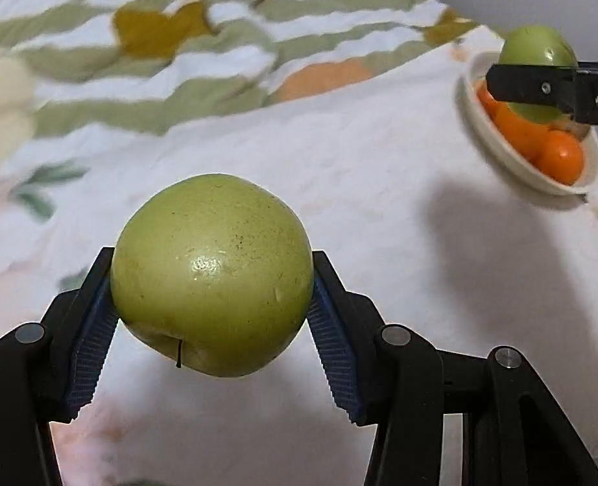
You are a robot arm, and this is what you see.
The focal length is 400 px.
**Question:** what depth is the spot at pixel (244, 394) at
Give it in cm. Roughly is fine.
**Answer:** 22 cm

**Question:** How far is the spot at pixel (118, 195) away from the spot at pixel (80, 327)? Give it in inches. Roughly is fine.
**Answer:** 8 in

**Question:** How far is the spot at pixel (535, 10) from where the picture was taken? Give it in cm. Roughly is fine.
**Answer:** 74 cm

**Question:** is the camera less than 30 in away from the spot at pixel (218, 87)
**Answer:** yes

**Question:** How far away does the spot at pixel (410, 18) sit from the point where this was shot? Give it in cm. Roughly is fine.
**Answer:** 76 cm

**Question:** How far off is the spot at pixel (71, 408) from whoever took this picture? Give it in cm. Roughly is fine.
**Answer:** 7 cm

